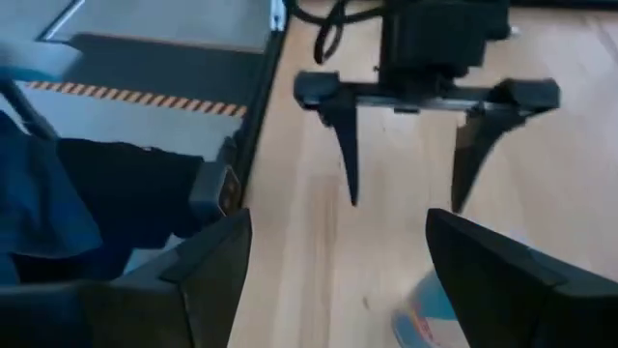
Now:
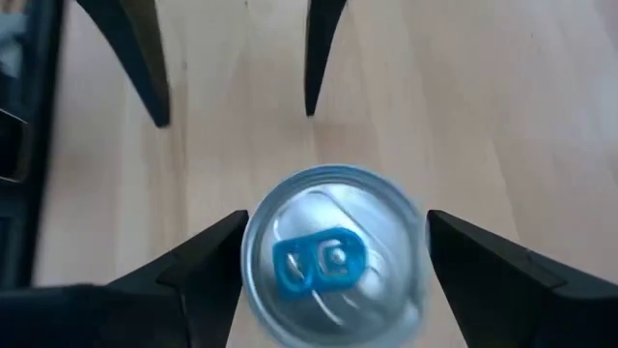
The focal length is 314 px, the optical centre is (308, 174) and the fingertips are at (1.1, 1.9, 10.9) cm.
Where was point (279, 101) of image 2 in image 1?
[405, 208]
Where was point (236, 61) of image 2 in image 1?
[375, 169]
